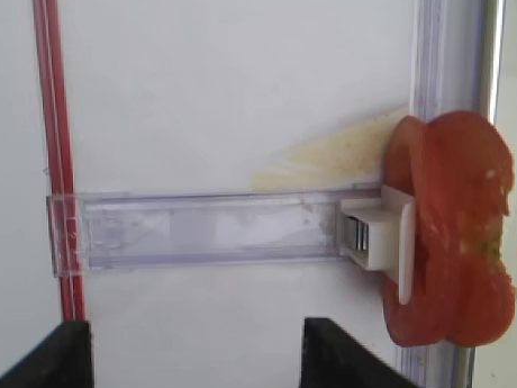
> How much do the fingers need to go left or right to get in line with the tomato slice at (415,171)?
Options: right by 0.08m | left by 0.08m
right by 0.08m
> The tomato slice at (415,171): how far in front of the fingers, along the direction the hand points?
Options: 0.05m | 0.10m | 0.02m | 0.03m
0.10m
